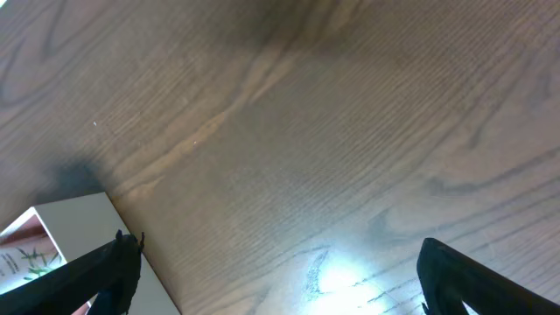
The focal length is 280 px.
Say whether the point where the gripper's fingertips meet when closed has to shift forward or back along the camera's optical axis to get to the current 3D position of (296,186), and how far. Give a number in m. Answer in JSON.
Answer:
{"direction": "forward", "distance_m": 0.220}

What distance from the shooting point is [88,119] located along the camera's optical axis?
374 millimetres

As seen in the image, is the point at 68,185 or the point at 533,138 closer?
the point at 533,138

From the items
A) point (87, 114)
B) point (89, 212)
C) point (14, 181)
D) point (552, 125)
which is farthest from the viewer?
point (14, 181)

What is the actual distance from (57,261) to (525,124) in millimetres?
512

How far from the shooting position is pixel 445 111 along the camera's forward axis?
0.277m

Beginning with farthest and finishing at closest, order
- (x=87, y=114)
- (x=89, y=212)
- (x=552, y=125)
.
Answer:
(x=87, y=114), (x=89, y=212), (x=552, y=125)

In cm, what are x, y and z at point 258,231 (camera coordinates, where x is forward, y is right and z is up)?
(32.7, -2.2, -8.6)

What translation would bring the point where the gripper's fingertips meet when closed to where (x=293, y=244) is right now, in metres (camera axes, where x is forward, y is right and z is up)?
(0.223, 0.018, -0.064)

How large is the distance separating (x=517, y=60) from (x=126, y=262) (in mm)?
344

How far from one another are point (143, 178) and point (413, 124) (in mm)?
320

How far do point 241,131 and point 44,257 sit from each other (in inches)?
10.39

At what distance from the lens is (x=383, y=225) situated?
0.968ft

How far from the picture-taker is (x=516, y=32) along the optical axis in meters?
0.261

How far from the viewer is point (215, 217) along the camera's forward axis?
0.338m

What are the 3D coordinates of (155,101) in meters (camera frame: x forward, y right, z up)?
(0.350, -0.151, 0.068)

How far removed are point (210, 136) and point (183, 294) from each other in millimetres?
201

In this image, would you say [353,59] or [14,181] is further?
[14,181]

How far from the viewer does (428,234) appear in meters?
0.286

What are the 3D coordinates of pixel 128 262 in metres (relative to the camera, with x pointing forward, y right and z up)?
(0.089, -0.047, -0.034)

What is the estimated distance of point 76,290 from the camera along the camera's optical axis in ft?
0.222

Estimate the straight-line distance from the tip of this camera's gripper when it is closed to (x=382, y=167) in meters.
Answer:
0.228

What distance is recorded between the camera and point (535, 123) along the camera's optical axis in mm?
261

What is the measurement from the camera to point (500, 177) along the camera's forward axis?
0.269 metres

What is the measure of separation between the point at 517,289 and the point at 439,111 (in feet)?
0.830

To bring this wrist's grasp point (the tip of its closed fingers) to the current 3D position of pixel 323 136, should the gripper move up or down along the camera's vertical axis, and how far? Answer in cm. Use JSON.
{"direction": "up", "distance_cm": 5.7}

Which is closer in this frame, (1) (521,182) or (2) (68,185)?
(1) (521,182)
